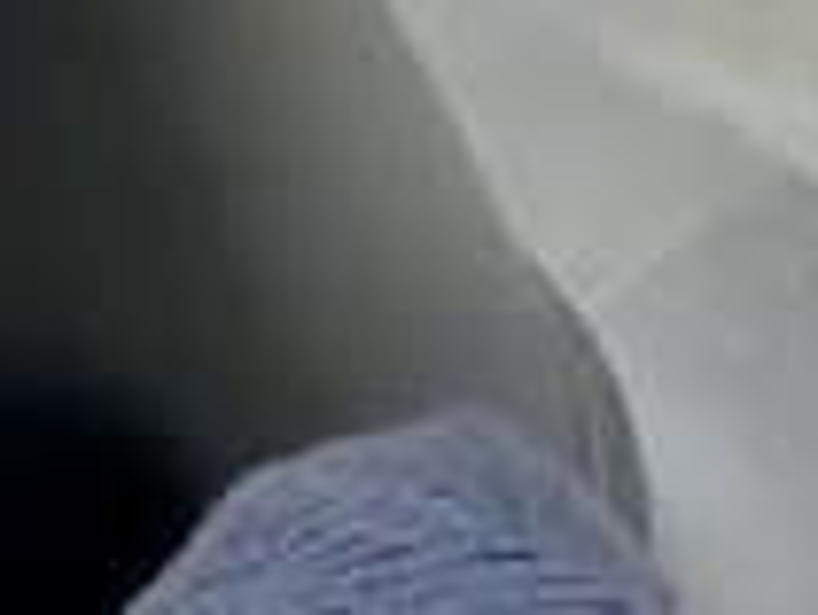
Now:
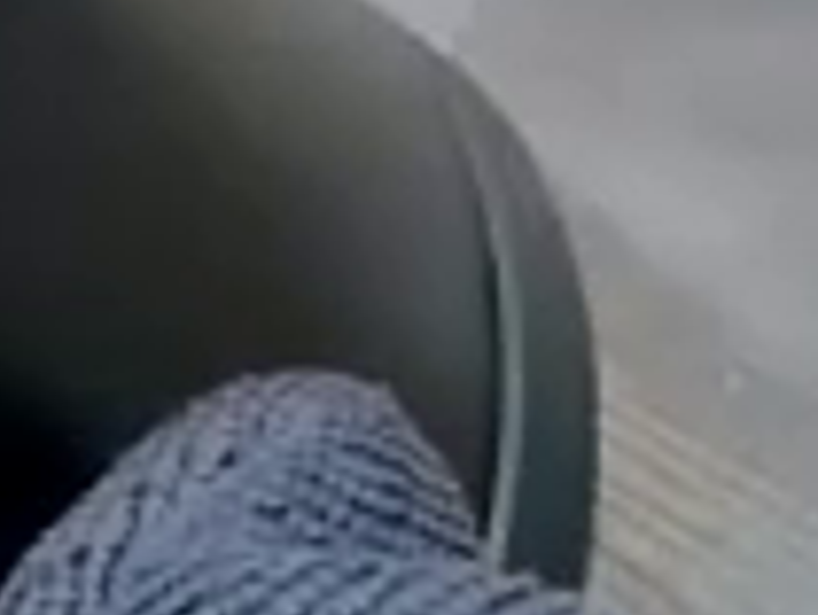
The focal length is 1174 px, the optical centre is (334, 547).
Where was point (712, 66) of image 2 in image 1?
out of view
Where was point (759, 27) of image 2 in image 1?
out of view
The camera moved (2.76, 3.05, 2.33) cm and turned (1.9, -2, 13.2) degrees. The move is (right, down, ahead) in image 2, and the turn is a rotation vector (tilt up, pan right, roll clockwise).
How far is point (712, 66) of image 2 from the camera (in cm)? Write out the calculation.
Same point in image 1: out of view, so can't triangulate
Depth by eye ≈ 14.4 cm
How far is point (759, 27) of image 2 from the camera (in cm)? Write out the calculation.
Same point in image 1: out of view, so can't triangulate
Depth by eye ≈ 14.1 cm
